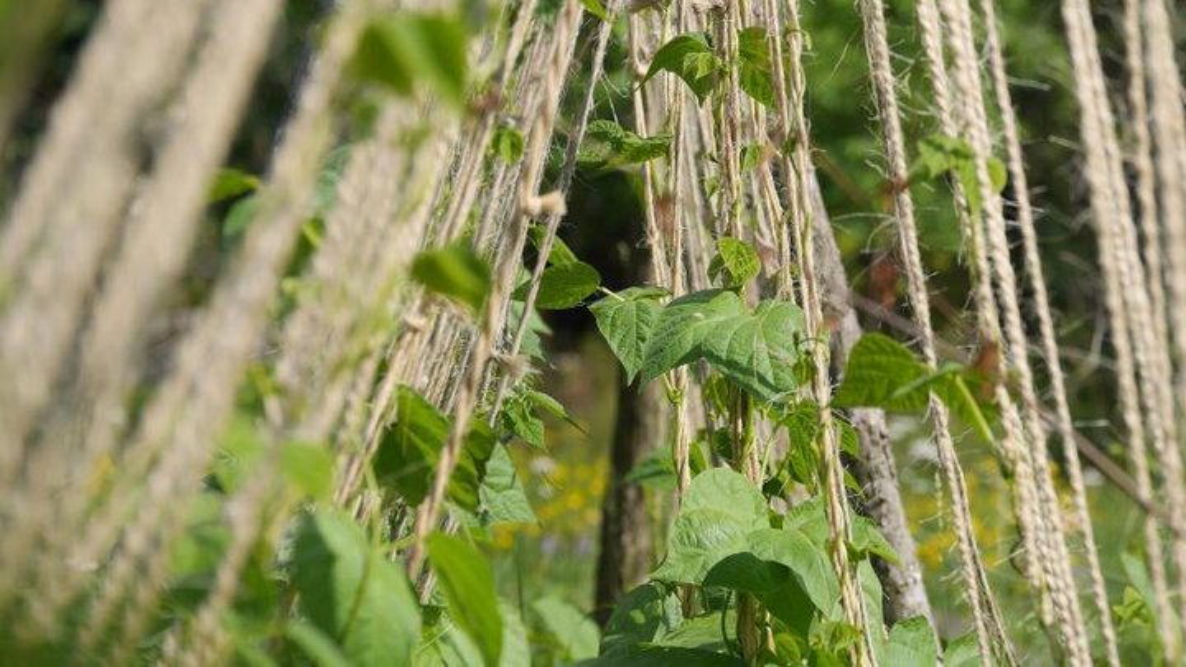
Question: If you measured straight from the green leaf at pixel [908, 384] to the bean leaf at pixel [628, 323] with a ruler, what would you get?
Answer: 0.28 metres

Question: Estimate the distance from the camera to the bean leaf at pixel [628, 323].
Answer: 1.45 metres

